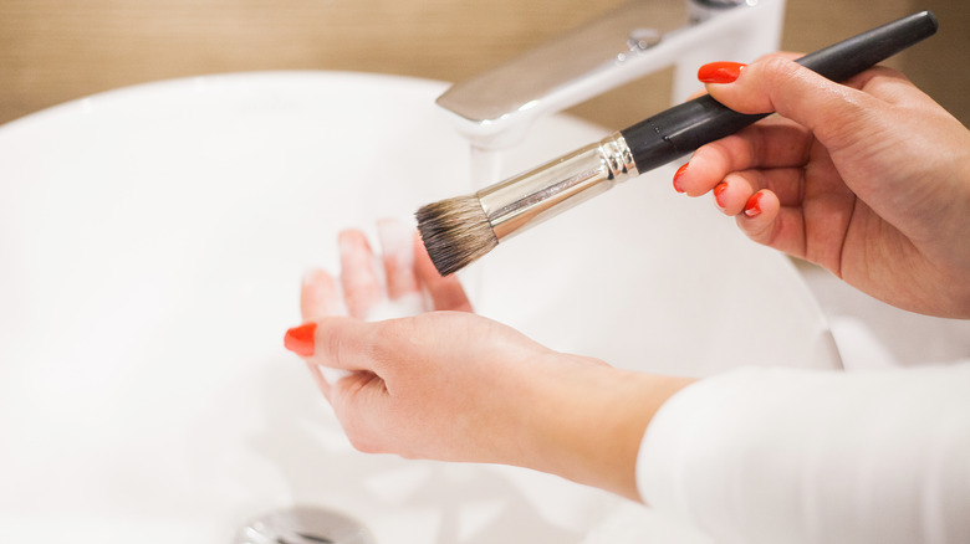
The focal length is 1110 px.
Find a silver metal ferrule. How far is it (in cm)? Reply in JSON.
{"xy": [556, 185], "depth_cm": 34.2}
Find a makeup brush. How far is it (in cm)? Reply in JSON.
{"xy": [624, 157], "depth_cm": 33.8}
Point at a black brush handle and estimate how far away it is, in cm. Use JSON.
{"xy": [725, 121], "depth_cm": 34.8}
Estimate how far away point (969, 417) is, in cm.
24.6
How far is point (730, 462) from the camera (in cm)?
26.3
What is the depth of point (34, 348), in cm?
42.4
